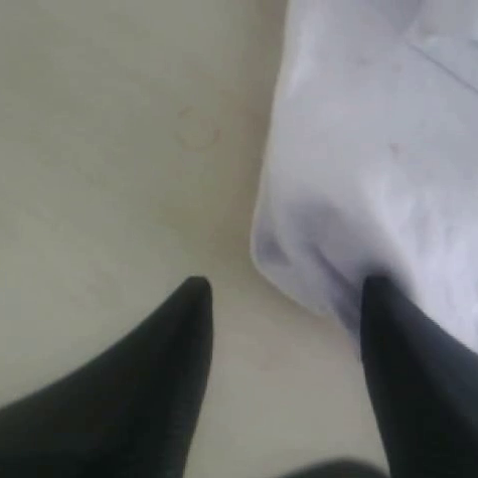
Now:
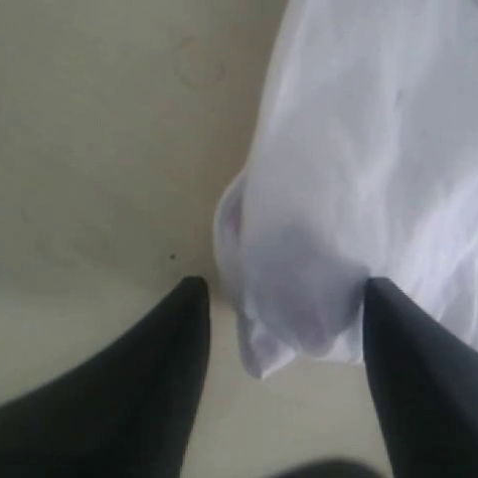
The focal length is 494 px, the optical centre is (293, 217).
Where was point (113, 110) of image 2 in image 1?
[124, 168]
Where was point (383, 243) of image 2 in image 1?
hidden
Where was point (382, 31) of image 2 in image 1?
[363, 100]
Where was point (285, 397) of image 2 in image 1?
[284, 448]
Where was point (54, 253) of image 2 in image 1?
[68, 292]
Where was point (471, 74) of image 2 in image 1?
[452, 136]
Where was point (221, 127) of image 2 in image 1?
[220, 183]
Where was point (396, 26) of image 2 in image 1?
[376, 95]
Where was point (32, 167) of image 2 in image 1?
[54, 216]
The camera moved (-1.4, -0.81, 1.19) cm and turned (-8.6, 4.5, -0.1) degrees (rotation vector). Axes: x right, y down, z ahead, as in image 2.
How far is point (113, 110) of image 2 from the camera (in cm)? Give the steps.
Same point in image 1: (124, 168)
Lens distortion: small
Without the rotation = (124, 168) rotated by (8.6, -4.5, 0.1) degrees = (74, 88)
Disparity in x = 74 - 113 = -39 px
Pixels from centre = 74 - 293 = -219 px
Depth = (focal length * move right - pixels from centre * move ahead) / disparity = (494 * (-1.4) - (-219) * 1.19) / (-39) = (-691.6 - (-260.61)) / (-39) = -430.99 / (-39) = 11.1 cm
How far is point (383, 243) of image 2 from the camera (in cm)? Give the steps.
Same point in image 1: hidden, so can't triangulate
Depth by eye: about 14.8 cm
